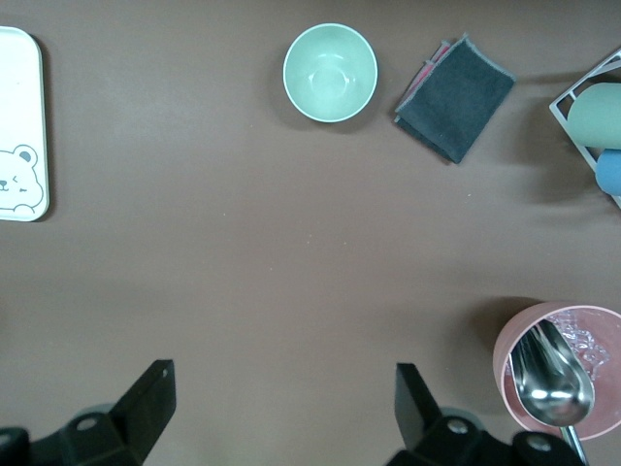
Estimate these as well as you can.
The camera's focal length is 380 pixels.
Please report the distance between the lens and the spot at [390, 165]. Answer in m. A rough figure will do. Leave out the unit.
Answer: 0.55
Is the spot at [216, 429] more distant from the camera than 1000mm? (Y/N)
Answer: N
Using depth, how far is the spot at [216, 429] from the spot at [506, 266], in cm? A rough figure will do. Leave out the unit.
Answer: 54
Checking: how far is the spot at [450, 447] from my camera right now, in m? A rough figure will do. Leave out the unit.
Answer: 0.10
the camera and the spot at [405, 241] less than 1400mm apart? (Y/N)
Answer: Y
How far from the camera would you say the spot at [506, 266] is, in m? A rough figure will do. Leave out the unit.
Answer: 0.58
